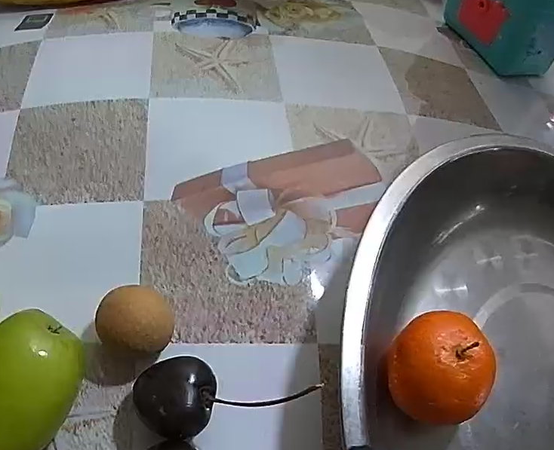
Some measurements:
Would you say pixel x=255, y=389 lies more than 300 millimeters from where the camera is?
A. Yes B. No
B.

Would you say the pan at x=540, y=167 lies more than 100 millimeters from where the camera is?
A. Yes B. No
A.

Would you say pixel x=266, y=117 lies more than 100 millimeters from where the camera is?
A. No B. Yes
B.

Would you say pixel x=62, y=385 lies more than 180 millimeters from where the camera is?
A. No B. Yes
A.

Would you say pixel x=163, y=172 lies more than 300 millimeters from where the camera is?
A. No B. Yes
A.

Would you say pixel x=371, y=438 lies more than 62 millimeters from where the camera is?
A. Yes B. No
A.

